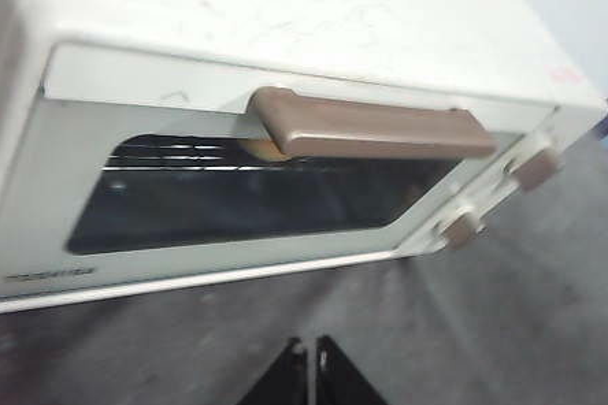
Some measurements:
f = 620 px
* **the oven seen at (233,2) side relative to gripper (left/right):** left
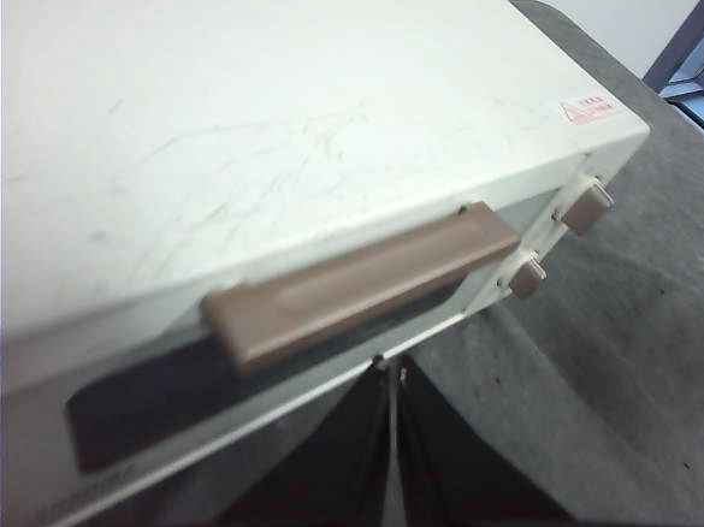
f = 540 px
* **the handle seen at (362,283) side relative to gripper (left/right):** left
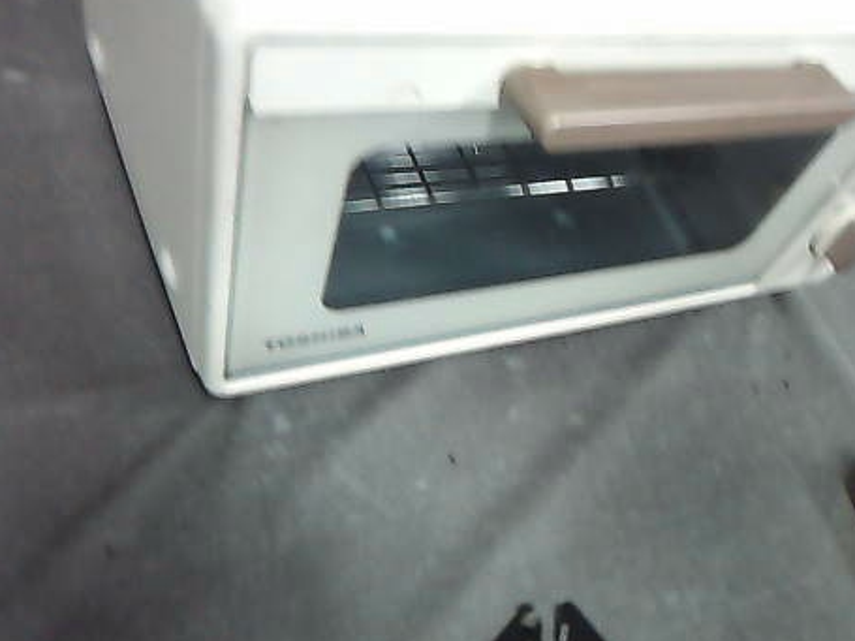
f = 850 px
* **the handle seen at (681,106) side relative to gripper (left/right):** right
